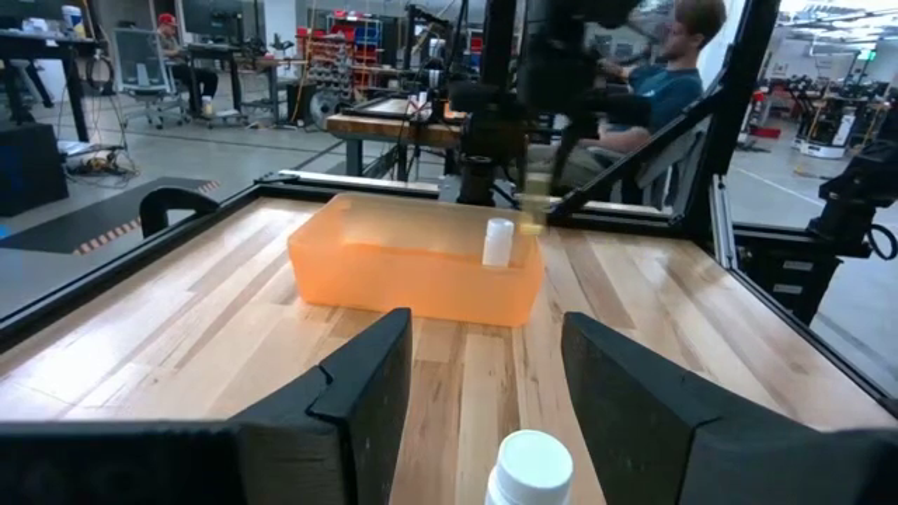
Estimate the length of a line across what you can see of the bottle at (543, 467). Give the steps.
True size ≈ 3.6 cm
Edges: (496, 467), (571, 467)
Size in the image = 571 − 496 = 75 px
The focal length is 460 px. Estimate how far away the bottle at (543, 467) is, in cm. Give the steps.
Depth = focal length × true size ÷ size in the image = 460 × 3.6 ÷ 75 = 22.1 cm
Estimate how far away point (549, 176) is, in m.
0.47
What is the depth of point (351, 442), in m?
0.06
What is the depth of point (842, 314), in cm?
232.3
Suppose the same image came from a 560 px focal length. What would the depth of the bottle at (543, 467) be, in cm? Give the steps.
Depth = focal length × true size ÷ size in the image = 560 × 3.6 ÷ 75 = 26.9 cm
